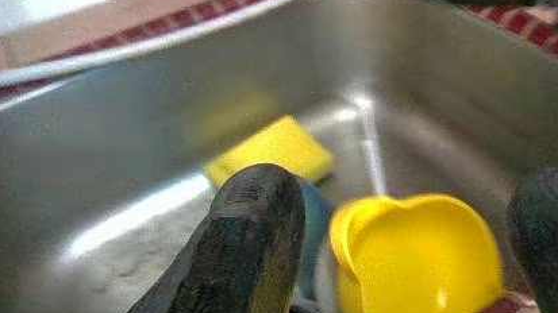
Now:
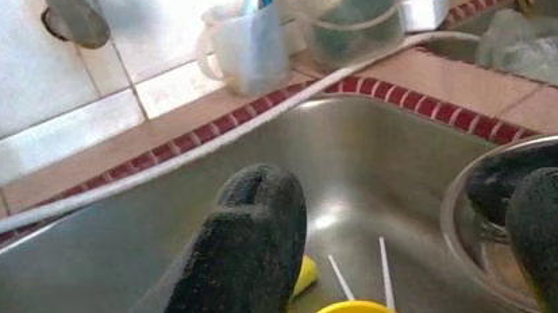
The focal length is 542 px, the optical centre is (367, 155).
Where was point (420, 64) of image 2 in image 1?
out of view
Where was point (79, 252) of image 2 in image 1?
[87, 116]
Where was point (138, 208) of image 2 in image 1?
[152, 76]
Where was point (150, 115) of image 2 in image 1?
out of view
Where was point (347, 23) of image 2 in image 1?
out of view
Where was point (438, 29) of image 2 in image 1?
out of view
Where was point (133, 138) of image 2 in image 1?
out of view
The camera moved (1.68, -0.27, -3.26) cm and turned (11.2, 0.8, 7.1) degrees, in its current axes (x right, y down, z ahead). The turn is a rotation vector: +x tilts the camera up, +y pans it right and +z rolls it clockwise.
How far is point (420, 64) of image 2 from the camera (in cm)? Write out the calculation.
Same point in image 1: out of view, so can't triangulate
Depth by eye ≈ 52.1 cm
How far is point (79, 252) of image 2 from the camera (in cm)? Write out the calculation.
Same point in image 1: (87, 116)
Lens distortion: small
Without the rotation = (87, 116) rotated by (-11.2, -0.8, -7.1) degrees = (78, 258)
Disparity in y = 258 - 252 = 6 px, too small to triangulate
Depth by eye ≈ 41.8 cm
